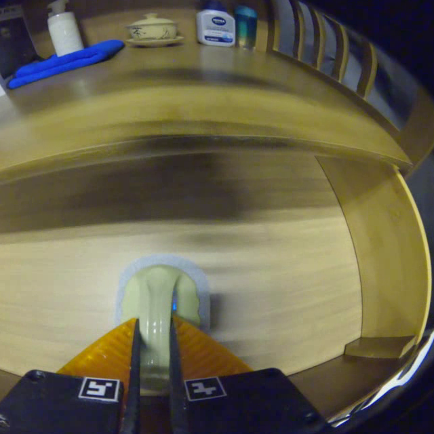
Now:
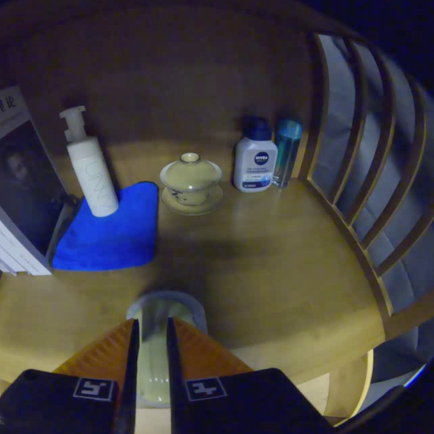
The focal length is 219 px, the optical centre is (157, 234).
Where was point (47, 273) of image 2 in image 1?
[2, 94]
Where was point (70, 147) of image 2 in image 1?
[49, 18]
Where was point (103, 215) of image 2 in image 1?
[67, 56]
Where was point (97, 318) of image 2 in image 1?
[32, 98]
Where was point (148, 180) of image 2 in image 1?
[115, 39]
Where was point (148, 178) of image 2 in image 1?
[115, 38]
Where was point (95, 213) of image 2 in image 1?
[61, 54]
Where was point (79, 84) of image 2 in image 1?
out of view
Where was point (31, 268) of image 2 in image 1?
out of view
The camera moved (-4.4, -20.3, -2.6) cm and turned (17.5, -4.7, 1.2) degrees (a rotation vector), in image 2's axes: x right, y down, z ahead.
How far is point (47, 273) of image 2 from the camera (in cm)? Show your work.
In image 1: (2, 94)
Lens distortion: too large to triangulate
Depth ≈ 26.5 cm
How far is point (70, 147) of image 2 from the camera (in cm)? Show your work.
In image 1: (49, 18)
Lens distortion: too large to triangulate
Depth ≈ 24.3 cm
